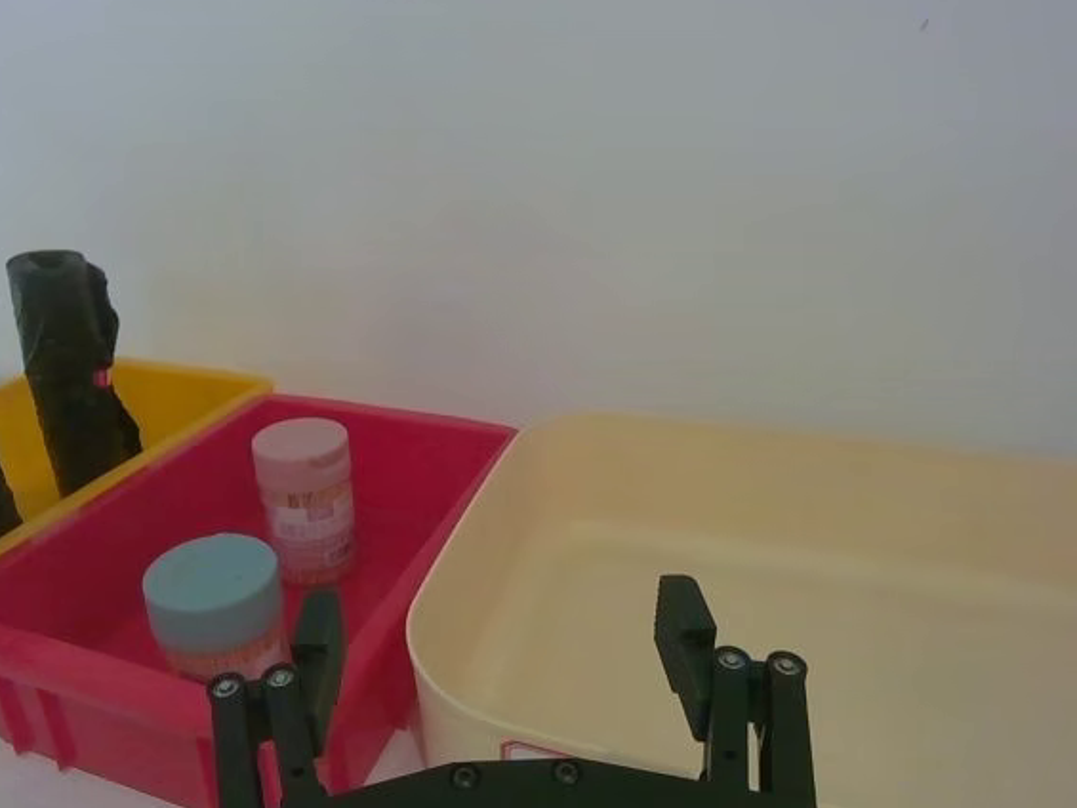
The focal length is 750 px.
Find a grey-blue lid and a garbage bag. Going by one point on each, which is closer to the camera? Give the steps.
Grey-blue lid: at (214, 599), depth ≈ 26.7 cm
Garbage bag: at (61, 303), depth ≈ 40.8 cm
Depths: 26.7 < 40.8
Answer: grey-blue lid
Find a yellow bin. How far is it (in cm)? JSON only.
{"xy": [172, 403], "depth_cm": 52.6}
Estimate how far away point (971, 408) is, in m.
0.438
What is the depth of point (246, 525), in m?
0.461
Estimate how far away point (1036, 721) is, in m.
0.322
